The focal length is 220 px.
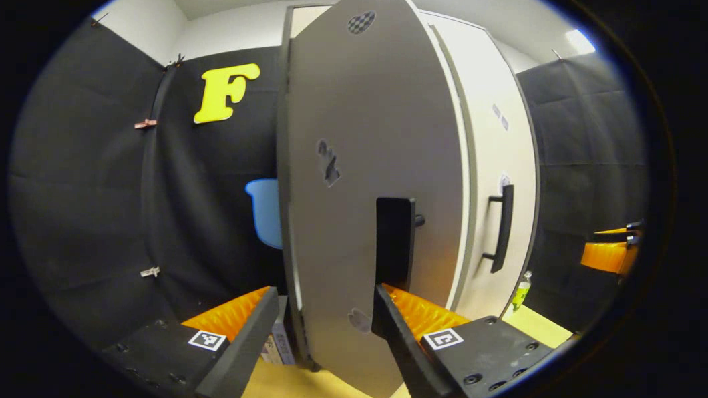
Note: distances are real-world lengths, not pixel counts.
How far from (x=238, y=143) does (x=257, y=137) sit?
0.08m

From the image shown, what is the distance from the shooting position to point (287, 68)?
31.5 cm

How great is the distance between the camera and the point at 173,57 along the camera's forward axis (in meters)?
0.56

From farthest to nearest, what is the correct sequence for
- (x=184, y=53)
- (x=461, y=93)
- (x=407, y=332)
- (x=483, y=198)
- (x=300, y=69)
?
(x=184, y=53)
(x=300, y=69)
(x=483, y=198)
(x=461, y=93)
(x=407, y=332)

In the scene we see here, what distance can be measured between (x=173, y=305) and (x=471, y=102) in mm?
1259

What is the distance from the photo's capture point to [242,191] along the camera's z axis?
761 mm

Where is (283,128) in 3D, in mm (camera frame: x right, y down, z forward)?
(-116, -134, 325)

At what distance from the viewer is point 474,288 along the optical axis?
0.21m

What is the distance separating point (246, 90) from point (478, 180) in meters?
0.94

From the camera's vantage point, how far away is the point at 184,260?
0.67 m

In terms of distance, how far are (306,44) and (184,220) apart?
848mm

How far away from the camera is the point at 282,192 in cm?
33.5

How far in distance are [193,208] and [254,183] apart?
0.29 meters

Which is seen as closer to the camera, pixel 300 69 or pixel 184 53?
pixel 300 69

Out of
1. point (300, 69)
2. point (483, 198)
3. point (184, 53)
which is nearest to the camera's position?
point (483, 198)

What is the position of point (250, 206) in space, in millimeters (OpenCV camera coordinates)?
(-406, 35, 775)

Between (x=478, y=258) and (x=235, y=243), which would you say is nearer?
(x=478, y=258)

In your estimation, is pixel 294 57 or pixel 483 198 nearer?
pixel 483 198

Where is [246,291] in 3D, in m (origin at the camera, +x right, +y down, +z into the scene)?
(-0.458, 0.477, 0.780)

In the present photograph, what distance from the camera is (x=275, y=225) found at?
811mm

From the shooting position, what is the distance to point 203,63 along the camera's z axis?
0.63m

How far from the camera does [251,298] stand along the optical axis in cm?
11.1

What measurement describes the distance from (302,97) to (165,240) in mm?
883
